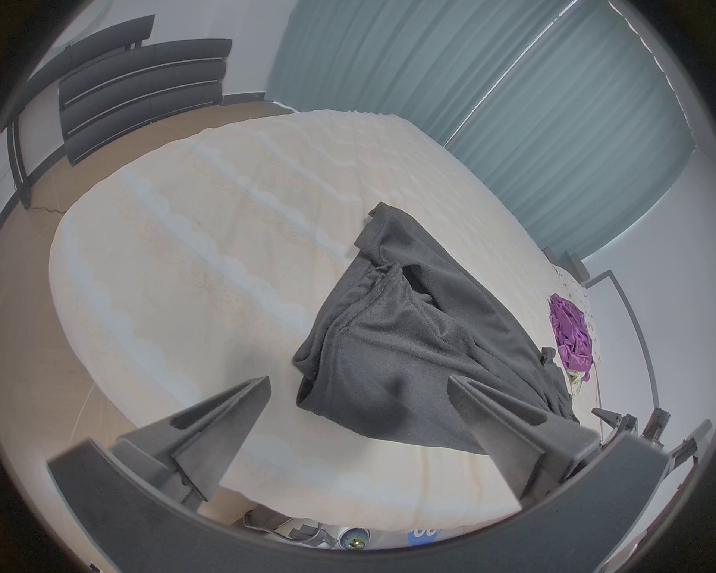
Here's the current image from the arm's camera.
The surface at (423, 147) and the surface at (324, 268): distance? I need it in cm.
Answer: Around 75.0 cm, point to point.
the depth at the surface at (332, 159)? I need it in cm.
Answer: Roughly 25.5 cm.
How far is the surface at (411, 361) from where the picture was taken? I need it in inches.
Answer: The surface at (411, 361) sits about 5.4 in away.
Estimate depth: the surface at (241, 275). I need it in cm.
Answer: The camera is 11.9 cm from the surface at (241, 275).
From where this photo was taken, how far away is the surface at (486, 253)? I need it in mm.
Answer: 352 mm, roughly.
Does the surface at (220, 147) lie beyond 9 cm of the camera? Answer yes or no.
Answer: yes
